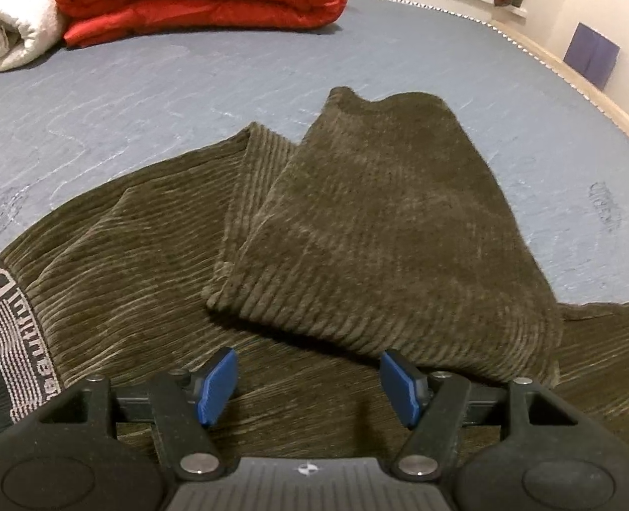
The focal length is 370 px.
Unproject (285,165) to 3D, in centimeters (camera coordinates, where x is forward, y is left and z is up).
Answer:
(30.5, 2.4, 7.5)

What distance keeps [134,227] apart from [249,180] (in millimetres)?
98

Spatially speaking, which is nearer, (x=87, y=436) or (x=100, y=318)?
(x=87, y=436)

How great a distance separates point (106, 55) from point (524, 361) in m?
0.716

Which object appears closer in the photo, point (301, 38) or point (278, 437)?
point (278, 437)

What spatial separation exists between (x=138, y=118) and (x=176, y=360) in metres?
0.315

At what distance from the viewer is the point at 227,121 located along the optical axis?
39.3 centimetres

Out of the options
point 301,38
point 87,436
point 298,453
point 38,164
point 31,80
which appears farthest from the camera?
point 301,38

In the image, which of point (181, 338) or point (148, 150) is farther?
point (148, 150)

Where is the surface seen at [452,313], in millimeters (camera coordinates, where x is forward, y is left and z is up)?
(195, -76, -32)

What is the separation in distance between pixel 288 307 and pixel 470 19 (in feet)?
4.906

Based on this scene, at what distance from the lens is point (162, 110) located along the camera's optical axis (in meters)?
0.395

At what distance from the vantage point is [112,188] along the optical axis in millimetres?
271

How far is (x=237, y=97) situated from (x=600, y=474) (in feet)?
1.584

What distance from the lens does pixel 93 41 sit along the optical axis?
0.536 meters

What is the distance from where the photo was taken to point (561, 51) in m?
1.186

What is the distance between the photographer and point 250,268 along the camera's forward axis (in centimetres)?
19.4

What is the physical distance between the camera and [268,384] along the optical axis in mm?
196

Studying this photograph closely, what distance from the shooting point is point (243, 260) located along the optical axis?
195 millimetres

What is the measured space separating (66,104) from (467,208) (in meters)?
0.500

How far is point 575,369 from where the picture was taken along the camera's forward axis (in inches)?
9.10

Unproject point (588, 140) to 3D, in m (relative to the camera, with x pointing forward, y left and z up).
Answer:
(0.599, -0.576, 0.248)

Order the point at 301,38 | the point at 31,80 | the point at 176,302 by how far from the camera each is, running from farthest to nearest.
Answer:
1. the point at 301,38
2. the point at 31,80
3. the point at 176,302
